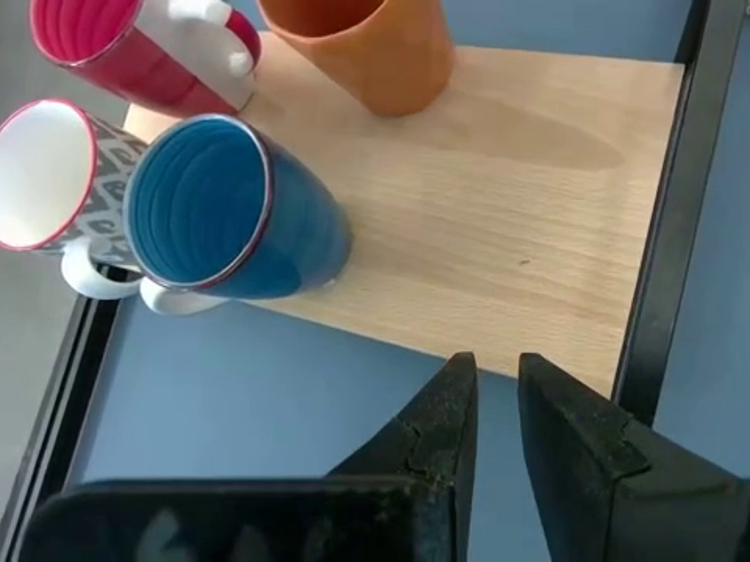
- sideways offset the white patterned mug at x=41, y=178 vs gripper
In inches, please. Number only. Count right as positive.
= -9.7
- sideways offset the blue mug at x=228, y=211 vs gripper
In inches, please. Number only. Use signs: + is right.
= -5.7
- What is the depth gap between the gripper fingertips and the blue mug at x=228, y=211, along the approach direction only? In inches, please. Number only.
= 7.9
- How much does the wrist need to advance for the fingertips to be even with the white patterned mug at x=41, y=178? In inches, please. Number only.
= 7.6
